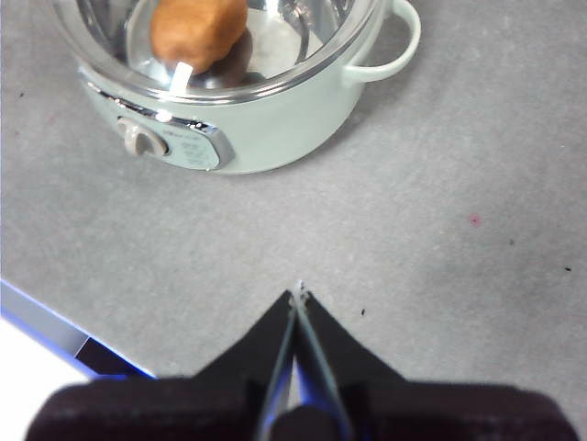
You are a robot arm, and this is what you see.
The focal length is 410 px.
Query: Measure the surface at (459, 106) to the surface at (420, 107), straight line.
A. 38 mm
B. 21 mm
C. 12 mm
D. 7 mm
Result: A.
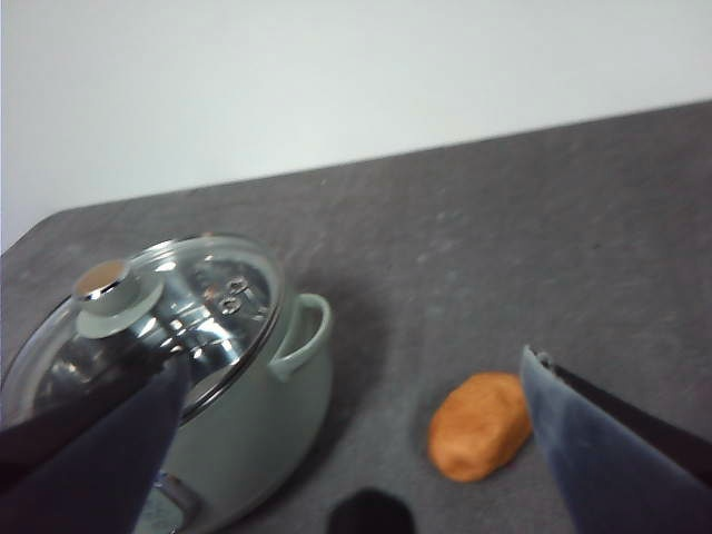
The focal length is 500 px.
Query: Measure the surface at (649, 295) to the surface at (157, 62), straight line.
A. 1383 mm
B. 738 mm
Result: B.
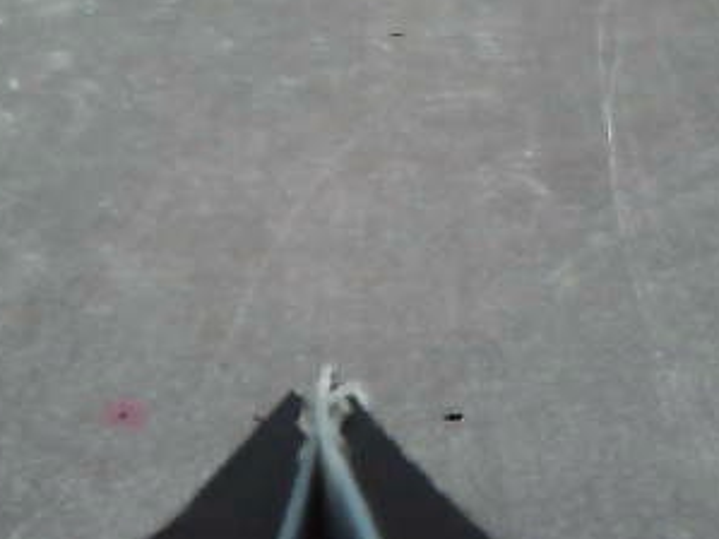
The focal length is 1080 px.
Query: Measure the surface at (138, 424) to the surface at (669, 217), straight line.
A. 88 mm
B. 130 mm
C. 289 mm
D. 194 mm
Result: D.
